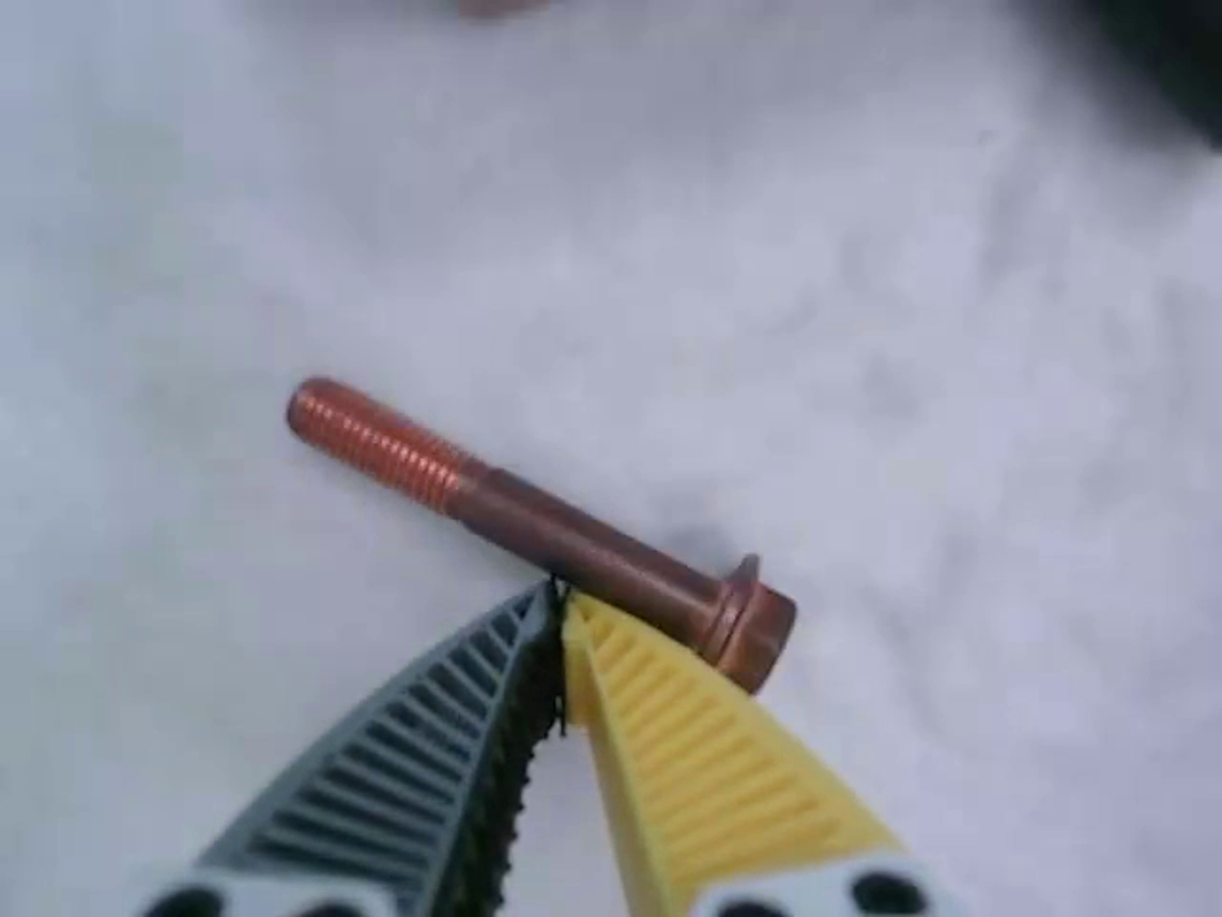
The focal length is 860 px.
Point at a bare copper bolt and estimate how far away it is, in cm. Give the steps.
Location: (545, 537)
Edges: (314, 377), (785, 642)
Span in pixels = sqrt((785 - 314)^2 + (642 - 377)^2) = 540 px
Actual span: about 8.5 cm
Depth = focal length * actual span / span in pixels = 860 * 8.5 / 540 = 13.5 cm
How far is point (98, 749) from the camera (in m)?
0.158
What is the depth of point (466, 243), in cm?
14.0
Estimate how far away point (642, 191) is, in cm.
13.7
